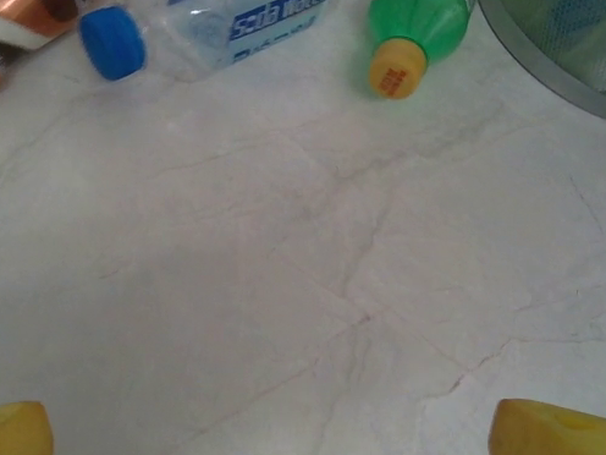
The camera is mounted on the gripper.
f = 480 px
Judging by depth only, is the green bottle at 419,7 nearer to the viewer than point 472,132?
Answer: Yes.
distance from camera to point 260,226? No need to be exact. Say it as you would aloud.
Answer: Twenty-five centimetres.
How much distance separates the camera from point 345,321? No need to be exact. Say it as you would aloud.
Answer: Twenty-four centimetres.
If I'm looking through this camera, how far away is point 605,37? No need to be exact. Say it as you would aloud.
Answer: Thirty-three centimetres.
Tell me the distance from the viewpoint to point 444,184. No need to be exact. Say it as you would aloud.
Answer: Thirty centimetres.
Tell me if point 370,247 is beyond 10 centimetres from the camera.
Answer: Yes.
